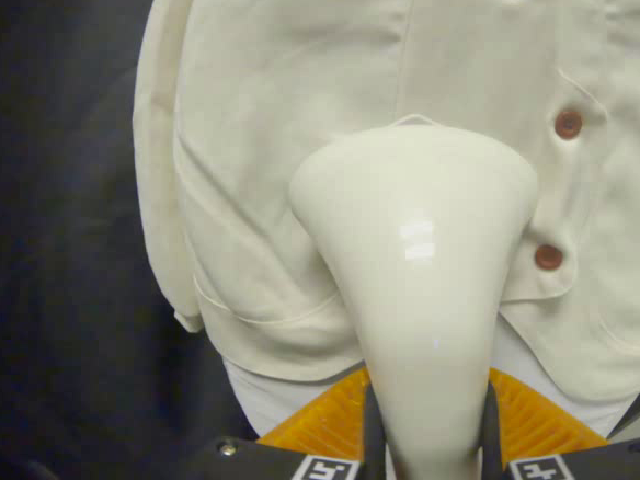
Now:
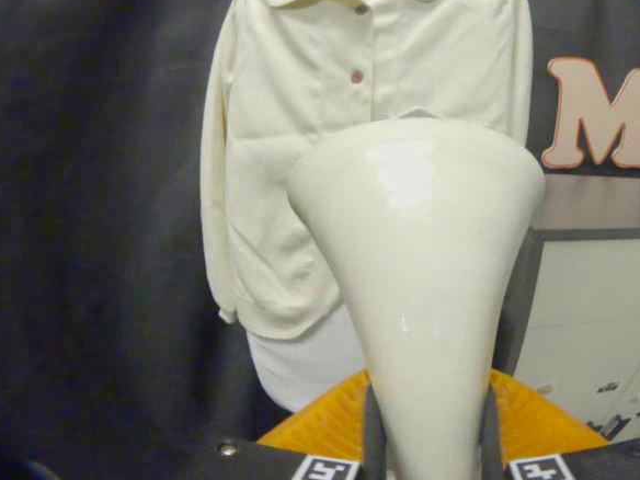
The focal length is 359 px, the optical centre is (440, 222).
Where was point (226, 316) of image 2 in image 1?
[186, 321]
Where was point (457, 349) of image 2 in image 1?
moved
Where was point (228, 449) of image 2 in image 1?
on the gripper
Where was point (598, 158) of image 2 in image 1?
out of view
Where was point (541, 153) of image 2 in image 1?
out of view
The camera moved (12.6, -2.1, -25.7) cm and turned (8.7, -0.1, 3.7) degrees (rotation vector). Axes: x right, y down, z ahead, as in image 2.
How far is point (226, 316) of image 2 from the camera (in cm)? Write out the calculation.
Match in image 1: (186, 321)
Lens distortion: too large to triangulate
Depth by eye ≈ 48.8 cm
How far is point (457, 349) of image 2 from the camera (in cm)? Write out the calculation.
Match in image 1: it moved, so can't triangulate
Depth by eye ≈ 10.8 cm
